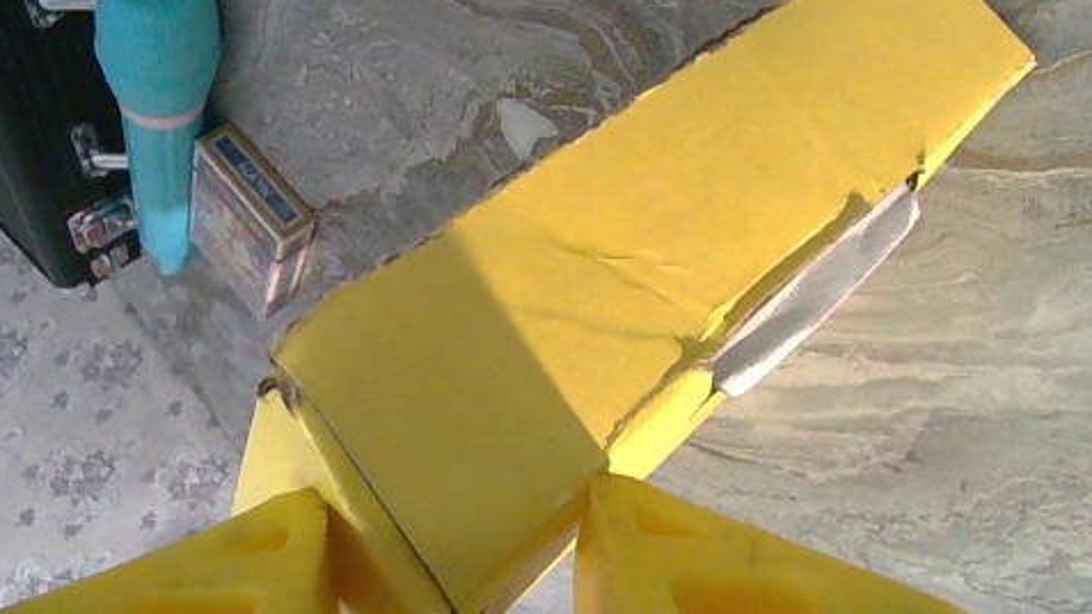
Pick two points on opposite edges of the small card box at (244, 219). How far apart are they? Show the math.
True span ≈ 7.1 cm
Endpoints: (194, 161), (298, 281)
Apparent span = √((298 - 194)² + (281 - 161)²) = 159 px
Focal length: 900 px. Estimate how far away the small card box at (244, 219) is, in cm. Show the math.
Distance from the camera = focal length · true span / apparent span = 900 · 7.1 / 159 = 40.2 cm
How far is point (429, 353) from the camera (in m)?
0.090
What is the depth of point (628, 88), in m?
0.215
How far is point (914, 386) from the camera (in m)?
0.201
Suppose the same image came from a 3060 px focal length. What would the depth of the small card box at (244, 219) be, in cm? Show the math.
Distance from the camera = focal length · true span / apparent span = 3060 · 7.1 / 159 = 136.6 cm
